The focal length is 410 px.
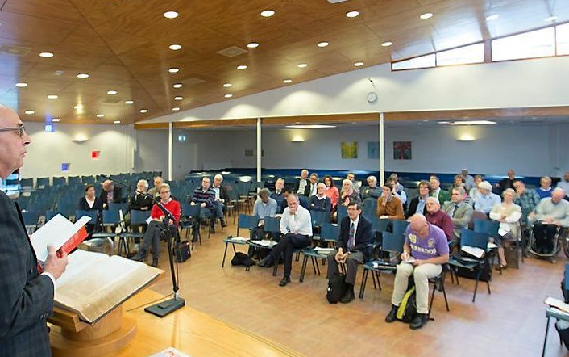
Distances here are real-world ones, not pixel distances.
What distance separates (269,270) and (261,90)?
7.80 m

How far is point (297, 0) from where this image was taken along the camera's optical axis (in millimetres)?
5541

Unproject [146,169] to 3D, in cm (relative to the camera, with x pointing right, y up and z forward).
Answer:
(-600, 41, 1790)

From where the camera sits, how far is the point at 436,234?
461 cm

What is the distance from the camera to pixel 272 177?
1457 cm

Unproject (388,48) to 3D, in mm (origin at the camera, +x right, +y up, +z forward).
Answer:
(2454, 3076, 9449)

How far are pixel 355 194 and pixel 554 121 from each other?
7.84 meters

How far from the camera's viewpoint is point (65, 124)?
1635 centimetres

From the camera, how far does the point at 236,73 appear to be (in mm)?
9862

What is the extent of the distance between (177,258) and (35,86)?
5778mm

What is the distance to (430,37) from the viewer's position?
8848 mm

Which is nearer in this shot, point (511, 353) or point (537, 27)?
point (511, 353)

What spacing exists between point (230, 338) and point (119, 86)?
9414 millimetres

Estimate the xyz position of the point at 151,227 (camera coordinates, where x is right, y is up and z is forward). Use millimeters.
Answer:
(-2122, -780, 6613)

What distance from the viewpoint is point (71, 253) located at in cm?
179

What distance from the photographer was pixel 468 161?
1390 cm

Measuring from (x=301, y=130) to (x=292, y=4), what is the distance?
12008 millimetres

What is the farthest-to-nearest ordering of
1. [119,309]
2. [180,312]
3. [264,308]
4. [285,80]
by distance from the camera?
[285,80], [264,308], [180,312], [119,309]

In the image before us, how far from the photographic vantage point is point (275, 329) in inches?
165

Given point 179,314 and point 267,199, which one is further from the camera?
point 267,199

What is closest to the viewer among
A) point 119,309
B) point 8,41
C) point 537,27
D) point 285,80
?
point 119,309

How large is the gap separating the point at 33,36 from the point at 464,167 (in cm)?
1285
